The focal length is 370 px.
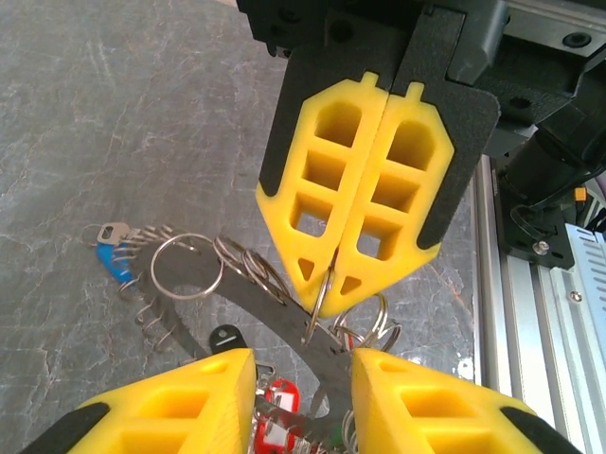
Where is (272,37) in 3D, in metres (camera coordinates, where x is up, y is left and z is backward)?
(0.062, 0.008, -0.120)

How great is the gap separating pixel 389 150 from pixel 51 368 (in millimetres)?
242

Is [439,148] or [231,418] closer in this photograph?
[231,418]

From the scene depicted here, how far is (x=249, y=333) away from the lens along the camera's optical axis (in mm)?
262

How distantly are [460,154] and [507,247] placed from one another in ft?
1.01

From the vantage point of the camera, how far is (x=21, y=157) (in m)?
0.33

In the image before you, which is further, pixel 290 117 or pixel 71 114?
pixel 71 114

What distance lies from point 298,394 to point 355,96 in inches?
8.02

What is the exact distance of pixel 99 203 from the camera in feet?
1.01

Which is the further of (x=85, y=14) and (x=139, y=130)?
(x=85, y=14)

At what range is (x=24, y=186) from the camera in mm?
307

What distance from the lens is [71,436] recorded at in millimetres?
56

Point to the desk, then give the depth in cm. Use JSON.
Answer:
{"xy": [114, 113], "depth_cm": 38.2}

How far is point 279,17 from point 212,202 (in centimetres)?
23.8

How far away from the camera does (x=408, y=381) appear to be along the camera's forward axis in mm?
72

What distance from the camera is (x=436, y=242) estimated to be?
0.09m

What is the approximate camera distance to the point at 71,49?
44.2 cm

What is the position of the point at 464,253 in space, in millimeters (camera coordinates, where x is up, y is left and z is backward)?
(-23, -154, -344)

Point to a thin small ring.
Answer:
[319, 305]
